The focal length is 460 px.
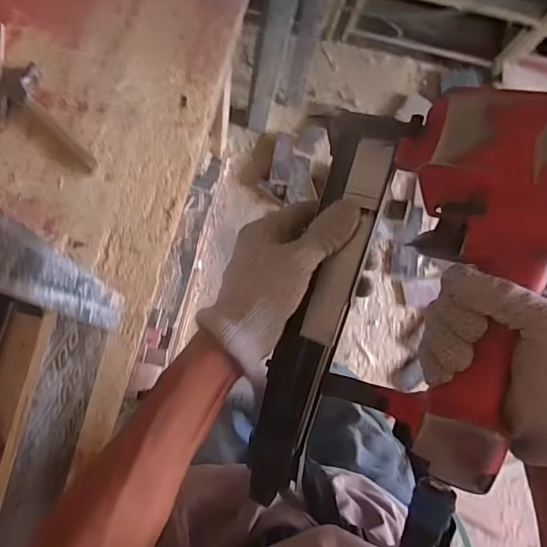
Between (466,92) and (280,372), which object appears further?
(280,372)

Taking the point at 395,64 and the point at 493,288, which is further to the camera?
the point at 395,64

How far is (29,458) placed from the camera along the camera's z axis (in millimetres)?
555

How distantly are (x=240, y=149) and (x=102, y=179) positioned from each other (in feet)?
2.695

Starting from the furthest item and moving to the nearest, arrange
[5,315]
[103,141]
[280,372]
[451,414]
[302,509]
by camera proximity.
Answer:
[103,141]
[5,315]
[302,509]
[280,372]
[451,414]

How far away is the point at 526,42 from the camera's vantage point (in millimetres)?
1656

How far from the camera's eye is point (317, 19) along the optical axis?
132.3 cm

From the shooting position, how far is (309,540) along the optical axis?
1.132 feet

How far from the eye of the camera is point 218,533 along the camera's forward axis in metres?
0.402

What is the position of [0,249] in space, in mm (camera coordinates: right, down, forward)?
(-238, -20, 371)

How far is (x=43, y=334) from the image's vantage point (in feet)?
1.783

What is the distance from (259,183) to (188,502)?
132.3 centimetres

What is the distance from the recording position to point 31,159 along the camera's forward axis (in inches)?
33.17

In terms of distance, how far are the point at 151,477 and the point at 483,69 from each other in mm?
1792

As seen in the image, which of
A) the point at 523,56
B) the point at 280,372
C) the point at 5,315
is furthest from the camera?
the point at 523,56

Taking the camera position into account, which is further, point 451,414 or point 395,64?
point 395,64

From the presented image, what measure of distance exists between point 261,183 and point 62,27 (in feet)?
2.776

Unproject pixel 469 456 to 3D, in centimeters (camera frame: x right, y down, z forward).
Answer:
(12.2, 11.8, 30.5)

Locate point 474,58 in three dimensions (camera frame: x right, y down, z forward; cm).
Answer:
(66.1, -71.9, 168.6)

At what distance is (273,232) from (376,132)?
101 millimetres

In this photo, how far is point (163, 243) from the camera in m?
0.847

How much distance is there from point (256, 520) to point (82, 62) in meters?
0.883

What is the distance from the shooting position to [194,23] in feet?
3.080
